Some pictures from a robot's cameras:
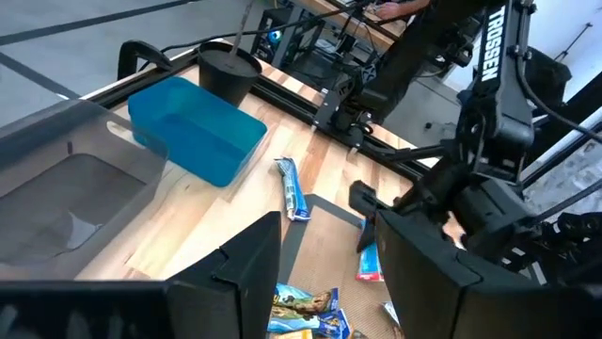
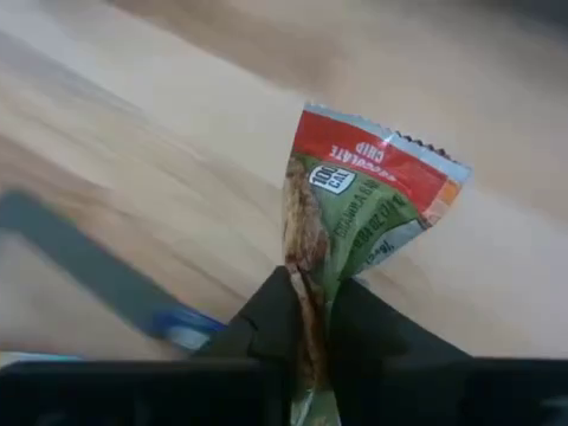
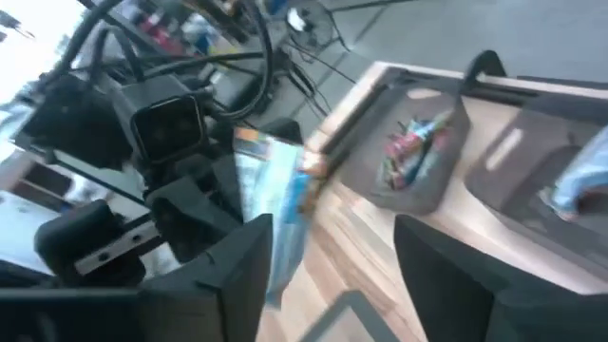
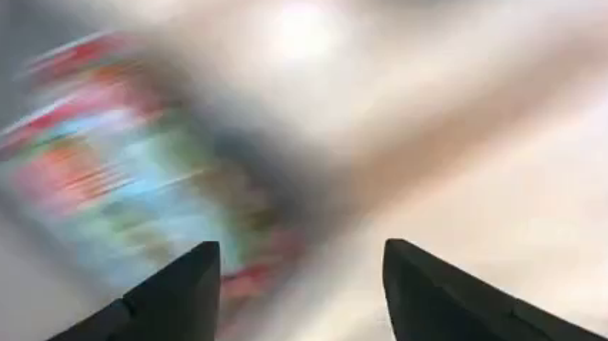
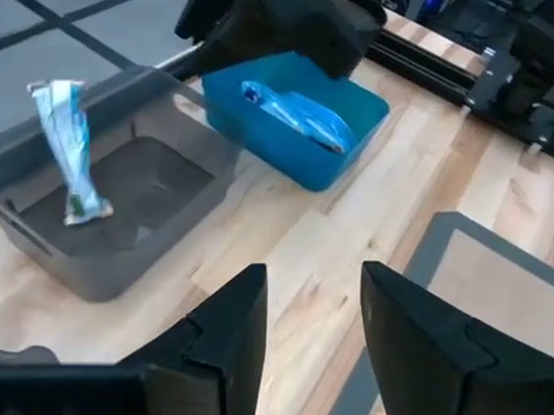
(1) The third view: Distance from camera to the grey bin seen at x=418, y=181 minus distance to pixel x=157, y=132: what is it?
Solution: Approximately 23.5 cm.
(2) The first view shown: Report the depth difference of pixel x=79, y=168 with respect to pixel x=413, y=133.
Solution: Approximately -253.2 cm.
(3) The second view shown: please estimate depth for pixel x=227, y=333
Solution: Approximately 6.7 cm.
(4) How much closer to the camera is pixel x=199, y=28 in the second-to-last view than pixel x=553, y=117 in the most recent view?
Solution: 40.2 cm.
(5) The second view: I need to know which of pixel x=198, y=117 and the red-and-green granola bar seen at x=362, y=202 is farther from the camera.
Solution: Pixel x=198, y=117.
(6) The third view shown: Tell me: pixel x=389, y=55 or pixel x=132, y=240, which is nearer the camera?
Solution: Pixel x=132, y=240.
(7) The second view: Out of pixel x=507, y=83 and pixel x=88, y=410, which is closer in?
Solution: Pixel x=88, y=410.
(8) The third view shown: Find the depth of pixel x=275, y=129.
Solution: Approximately 24.3 cm.
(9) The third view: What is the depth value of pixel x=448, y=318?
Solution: Approximately 7.4 cm.
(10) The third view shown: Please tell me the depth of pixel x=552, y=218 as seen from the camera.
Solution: Approximately 33.3 cm.
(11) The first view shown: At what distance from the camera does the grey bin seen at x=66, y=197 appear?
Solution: Approximately 36.0 cm.
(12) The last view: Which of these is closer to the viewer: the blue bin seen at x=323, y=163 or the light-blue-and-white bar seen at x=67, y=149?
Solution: The light-blue-and-white bar.
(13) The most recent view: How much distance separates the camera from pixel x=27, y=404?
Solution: Approximately 3.5 cm.
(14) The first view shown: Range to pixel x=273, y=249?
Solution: Approximately 8.7 cm.
